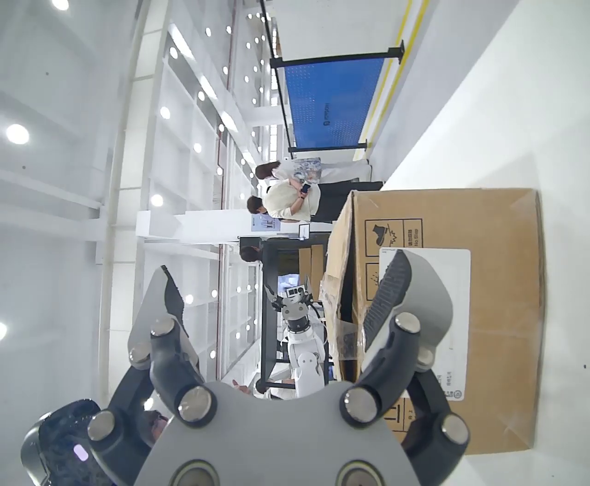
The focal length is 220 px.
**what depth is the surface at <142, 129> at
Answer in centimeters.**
319.0 centimeters.

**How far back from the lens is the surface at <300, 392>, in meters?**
0.579 meters.

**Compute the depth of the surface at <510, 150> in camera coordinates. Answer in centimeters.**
20.6 centimeters.

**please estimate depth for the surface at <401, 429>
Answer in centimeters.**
19.4 centimeters.

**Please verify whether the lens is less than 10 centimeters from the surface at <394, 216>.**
No.

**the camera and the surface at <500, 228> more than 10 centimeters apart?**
Yes.

